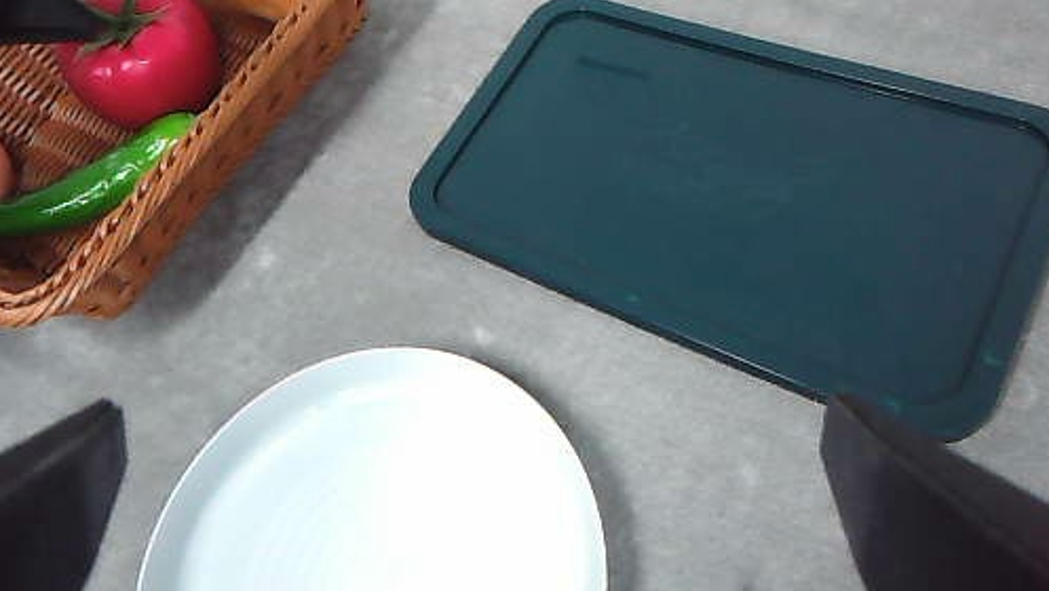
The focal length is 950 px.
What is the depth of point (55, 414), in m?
0.46
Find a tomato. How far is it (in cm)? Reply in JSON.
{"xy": [148, 66], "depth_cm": 48.1}
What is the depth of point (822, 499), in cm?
35.1
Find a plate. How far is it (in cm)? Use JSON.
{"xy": [378, 541], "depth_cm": 37.7}
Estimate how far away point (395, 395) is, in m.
0.41
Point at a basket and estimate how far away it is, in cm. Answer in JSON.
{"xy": [7, 96], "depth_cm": 54.8}
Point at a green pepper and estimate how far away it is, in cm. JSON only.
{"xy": [98, 186], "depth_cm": 48.0}
